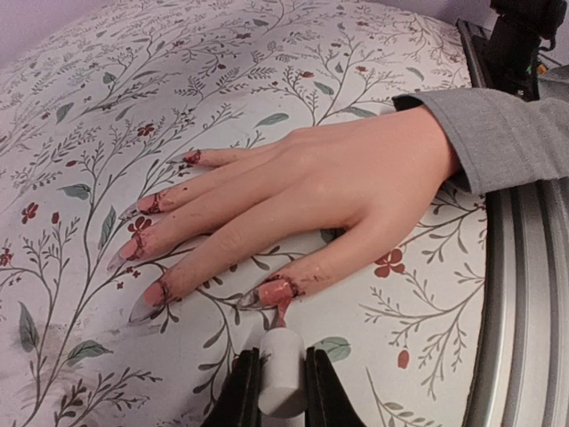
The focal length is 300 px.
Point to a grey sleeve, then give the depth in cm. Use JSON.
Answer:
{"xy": [507, 133], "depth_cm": 14.3}

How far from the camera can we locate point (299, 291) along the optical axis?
12.3cm

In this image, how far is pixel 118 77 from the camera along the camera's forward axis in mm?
256

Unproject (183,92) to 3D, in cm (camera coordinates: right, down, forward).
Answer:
(-8.2, -9.7, 23.2)

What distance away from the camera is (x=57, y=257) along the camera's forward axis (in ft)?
0.46

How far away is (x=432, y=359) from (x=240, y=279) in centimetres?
9.7

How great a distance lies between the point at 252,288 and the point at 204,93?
0.553ft

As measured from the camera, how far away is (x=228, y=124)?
204 mm

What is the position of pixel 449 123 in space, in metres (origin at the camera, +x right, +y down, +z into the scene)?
(0.093, -0.048, 0.147)

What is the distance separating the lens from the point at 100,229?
15.2 centimetres

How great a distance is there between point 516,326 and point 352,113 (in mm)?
179

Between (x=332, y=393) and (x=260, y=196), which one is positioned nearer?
(x=332, y=393)

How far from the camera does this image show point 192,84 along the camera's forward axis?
23.9 centimetres

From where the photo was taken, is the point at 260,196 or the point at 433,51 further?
the point at 433,51

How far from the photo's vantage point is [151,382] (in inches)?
4.22

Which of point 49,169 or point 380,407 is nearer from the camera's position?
point 380,407

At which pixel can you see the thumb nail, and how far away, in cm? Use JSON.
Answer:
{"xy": [276, 290], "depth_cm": 12.2}

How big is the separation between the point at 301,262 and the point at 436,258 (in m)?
0.07

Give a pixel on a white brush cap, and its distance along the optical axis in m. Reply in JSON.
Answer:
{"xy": [283, 374], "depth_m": 0.077}

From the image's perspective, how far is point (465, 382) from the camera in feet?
0.34
